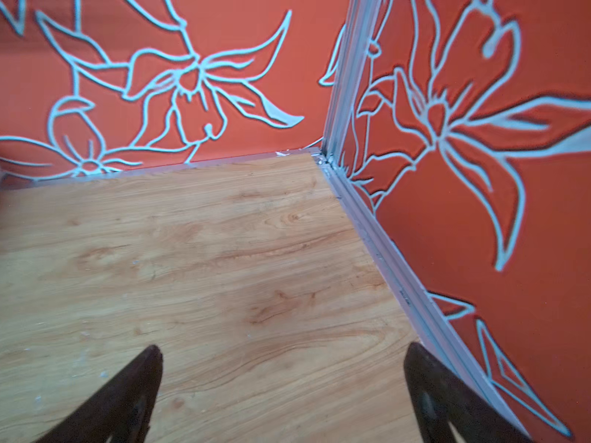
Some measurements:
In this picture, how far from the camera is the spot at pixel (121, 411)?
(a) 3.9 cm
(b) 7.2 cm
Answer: (b) 7.2 cm
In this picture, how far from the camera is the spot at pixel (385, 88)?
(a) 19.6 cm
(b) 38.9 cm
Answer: (b) 38.9 cm
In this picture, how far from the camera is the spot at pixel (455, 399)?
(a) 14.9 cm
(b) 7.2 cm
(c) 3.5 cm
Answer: (b) 7.2 cm
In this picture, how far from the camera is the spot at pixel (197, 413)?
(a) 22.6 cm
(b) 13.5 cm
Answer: (a) 22.6 cm
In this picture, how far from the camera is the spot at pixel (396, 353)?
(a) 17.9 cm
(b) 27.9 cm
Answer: (b) 27.9 cm
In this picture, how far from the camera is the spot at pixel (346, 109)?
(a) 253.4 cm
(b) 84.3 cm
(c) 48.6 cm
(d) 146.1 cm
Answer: (c) 48.6 cm
